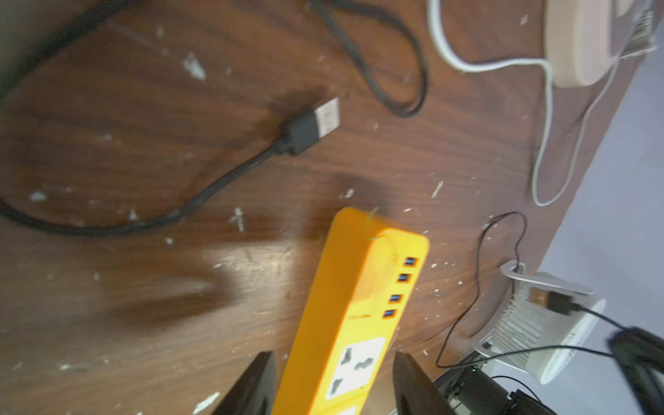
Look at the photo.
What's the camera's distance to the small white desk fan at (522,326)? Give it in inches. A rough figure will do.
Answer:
I'd say 12 inches.
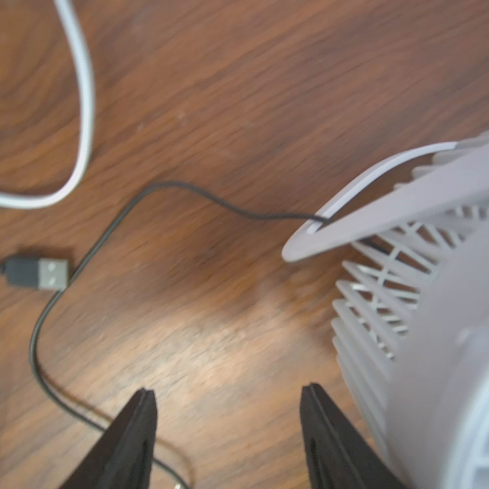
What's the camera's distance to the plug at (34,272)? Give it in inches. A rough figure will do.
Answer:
I'd say 5 inches.
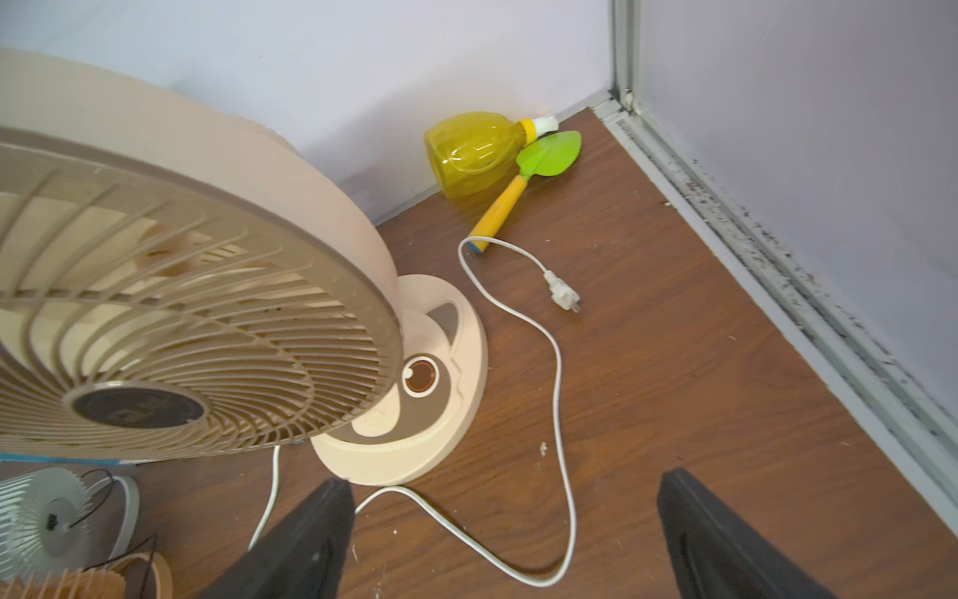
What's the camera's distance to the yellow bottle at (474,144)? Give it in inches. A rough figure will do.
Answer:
I'd say 16 inches.
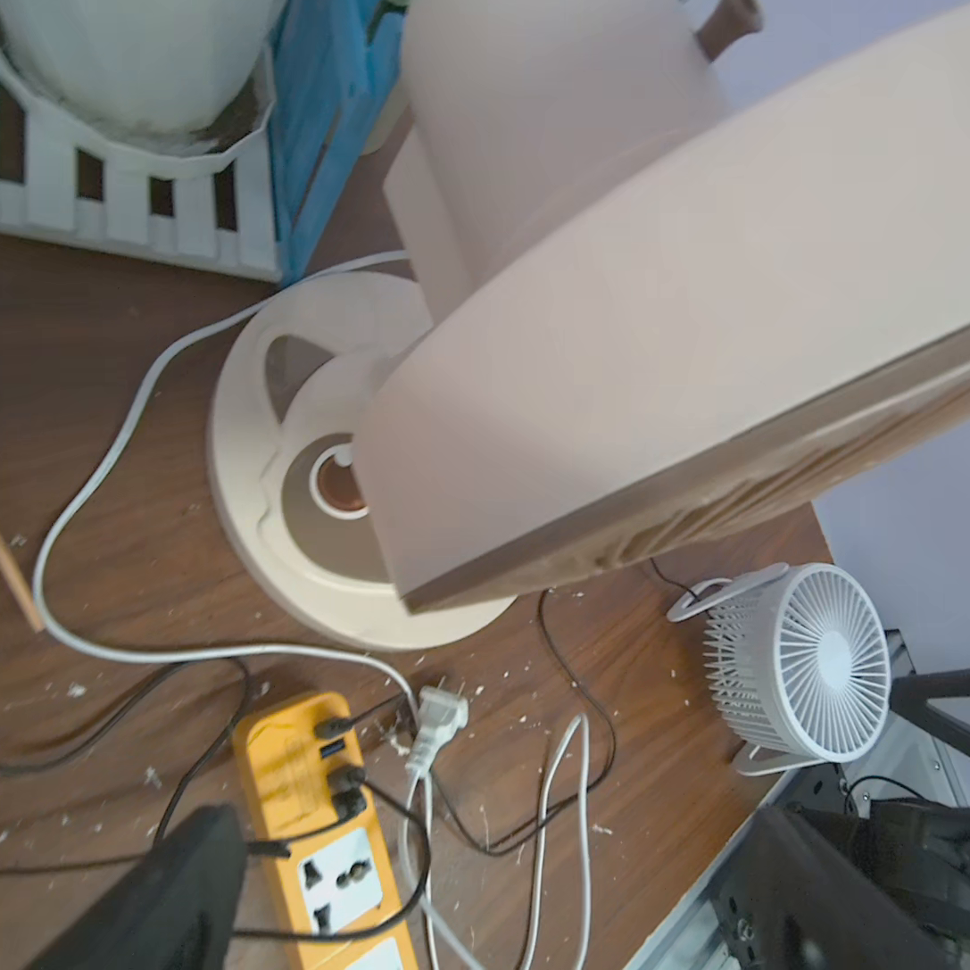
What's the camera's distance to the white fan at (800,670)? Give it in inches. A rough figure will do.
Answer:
I'd say 15 inches.
